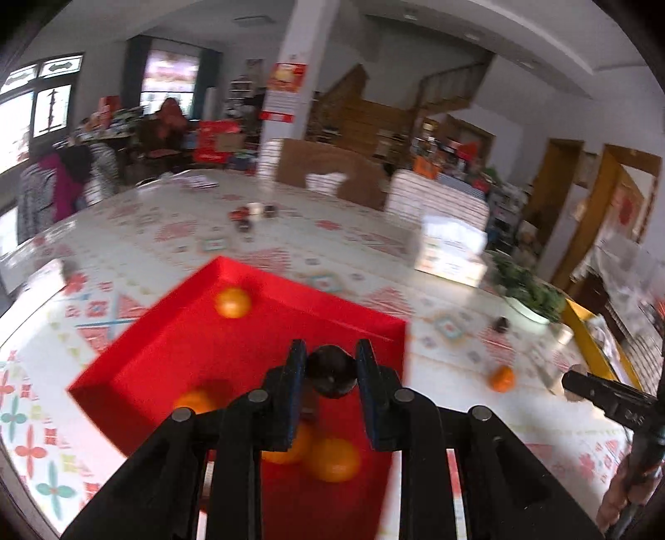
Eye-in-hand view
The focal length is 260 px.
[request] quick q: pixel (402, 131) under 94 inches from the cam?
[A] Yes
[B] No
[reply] [B] No
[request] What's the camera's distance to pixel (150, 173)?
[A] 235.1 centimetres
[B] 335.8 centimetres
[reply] [A] 235.1 centimetres
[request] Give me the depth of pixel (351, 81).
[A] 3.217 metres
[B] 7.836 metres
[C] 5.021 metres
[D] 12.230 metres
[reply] [A] 3.217 metres
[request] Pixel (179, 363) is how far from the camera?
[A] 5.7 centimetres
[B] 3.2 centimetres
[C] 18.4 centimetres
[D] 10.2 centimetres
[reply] [C] 18.4 centimetres
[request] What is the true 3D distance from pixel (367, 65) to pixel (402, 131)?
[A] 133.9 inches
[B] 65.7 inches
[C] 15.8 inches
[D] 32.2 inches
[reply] [B] 65.7 inches
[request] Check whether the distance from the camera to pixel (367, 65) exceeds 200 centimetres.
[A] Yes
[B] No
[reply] [A] Yes
